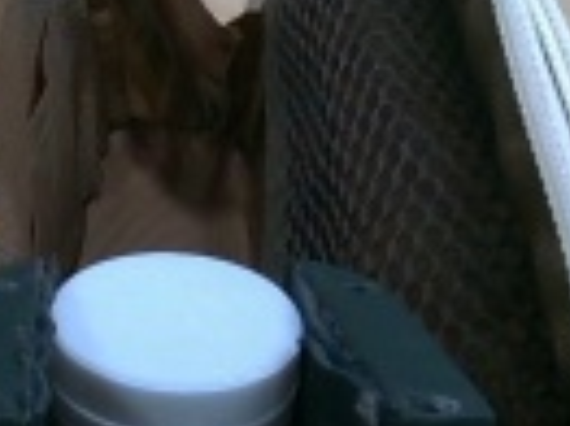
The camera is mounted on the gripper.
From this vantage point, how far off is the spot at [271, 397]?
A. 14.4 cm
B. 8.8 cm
B
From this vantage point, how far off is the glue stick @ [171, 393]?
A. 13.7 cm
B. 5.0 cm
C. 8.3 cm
C
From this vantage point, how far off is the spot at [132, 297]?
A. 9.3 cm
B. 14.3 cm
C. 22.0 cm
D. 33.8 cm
A
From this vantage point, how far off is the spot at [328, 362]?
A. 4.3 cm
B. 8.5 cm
B
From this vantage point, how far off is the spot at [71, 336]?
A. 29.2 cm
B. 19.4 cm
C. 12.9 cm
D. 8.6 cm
D
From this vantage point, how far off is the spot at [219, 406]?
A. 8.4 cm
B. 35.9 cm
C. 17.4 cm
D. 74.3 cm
A
